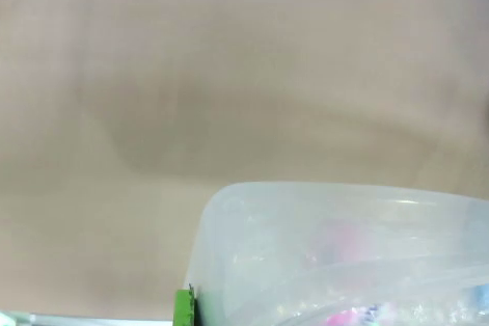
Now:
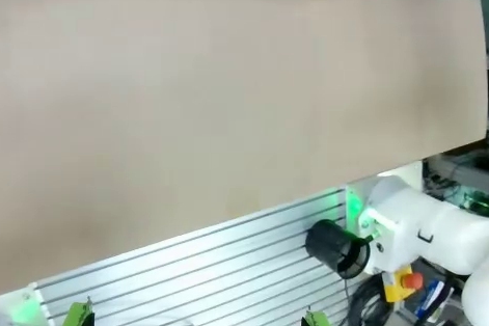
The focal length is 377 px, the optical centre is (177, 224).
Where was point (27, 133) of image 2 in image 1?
[70, 184]
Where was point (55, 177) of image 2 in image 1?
[85, 235]
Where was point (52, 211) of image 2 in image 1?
[70, 264]
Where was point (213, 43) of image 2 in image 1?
[306, 159]
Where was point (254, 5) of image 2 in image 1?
[367, 133]
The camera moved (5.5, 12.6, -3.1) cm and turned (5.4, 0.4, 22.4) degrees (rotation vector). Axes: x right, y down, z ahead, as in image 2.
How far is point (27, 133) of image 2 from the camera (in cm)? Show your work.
In image 1: (70, 184)
Lens distortion: too large to triangulate
Depth by eye ≈ 35.5 cm
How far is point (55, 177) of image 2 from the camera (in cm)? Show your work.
In image 1: (85, 235)
Lens distortion: too large to triangulate
Depth by eye ≈ 38.0 cm
